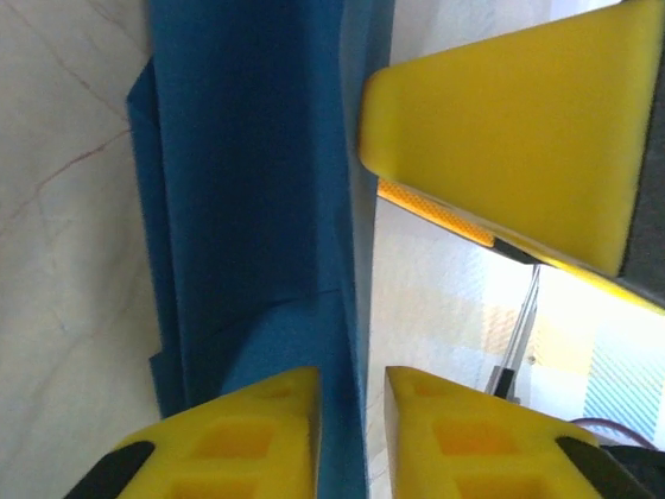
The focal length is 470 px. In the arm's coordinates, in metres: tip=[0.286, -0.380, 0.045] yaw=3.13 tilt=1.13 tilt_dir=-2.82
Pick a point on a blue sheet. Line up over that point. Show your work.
Blue sheet: pixel (272, 20)
Spot straight below the gripper: (276, 372)
Error right in the image ≈ 0.000 m
Error up in the image ≈ 0.072 m
Image right, in the arm's axes = (cos(yaw), sin(yaw)) = (cos(3.13), sin(3.13)) = (-1.000, 0.012)
Image up, in the arm's axes = (-sin(yaw), cos(yaw)) = (-0.012, -1.000)
Move = error right × image right + error up × image up = 0.000 × (-1.000, 0.012) + 0.072 × (-0.012, -1.000) = (-0.001, -0.072) m
Target = tip + move = (0.286, -0.380) + (-0.001, -0.072) = (0.285, -0.452) m
Distance to move = √((-0.001)² + (-0.072)²) = 0.072 m
Lined up before the move (within 0.02 m)? 0.072 ≥ 0.02, so no
